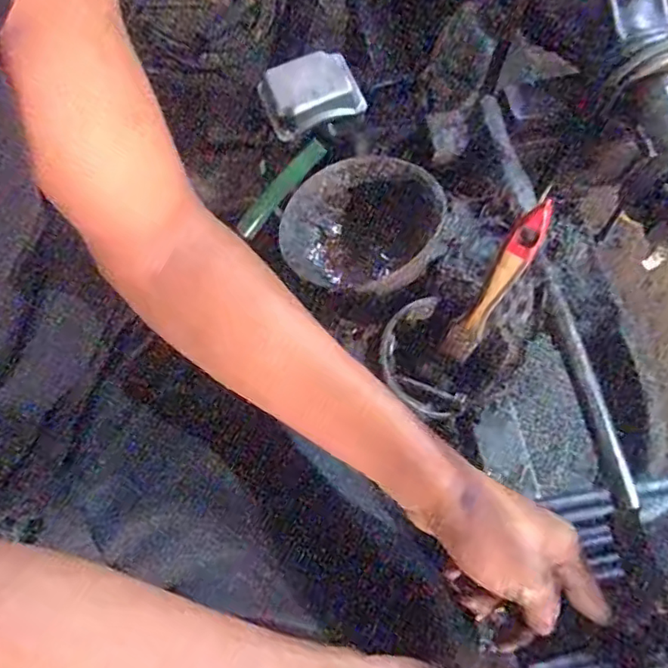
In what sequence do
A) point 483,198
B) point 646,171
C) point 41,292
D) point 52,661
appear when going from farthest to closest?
point 483,198 > point 646,171 > point 41,292 > point 52,661

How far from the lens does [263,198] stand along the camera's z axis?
0.572 metres

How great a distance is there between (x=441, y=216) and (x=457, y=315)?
3.11 inches

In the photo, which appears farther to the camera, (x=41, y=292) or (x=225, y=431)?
(x=225, y=431)

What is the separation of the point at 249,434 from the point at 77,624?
0.170 metres

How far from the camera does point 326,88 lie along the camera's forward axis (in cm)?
53.2

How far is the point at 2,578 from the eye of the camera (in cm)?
30.2

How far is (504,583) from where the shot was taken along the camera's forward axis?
1.110 feet

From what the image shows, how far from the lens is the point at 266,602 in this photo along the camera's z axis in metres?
0.426

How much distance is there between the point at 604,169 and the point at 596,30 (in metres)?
0.123

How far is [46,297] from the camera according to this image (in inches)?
13.80

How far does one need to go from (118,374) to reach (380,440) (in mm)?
187

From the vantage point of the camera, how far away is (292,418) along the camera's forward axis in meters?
0.392

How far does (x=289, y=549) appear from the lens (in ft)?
1.442

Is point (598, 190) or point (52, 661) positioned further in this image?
point (598, 190)

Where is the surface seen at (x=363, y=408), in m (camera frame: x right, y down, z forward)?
(0.017, 0.045, 0.365)

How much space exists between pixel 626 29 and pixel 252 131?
31.7cm

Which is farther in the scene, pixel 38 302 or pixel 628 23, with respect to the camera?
pixel 628 23

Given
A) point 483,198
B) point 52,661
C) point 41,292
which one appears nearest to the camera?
point 52,661

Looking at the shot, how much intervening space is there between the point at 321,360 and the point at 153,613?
0.170m

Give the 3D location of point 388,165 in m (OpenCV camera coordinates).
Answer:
(0.043, -0.135, 0.473)

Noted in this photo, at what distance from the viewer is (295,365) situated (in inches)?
14.75

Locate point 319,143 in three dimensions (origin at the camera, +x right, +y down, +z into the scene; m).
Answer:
(-0.014, -0.175, 0.541)
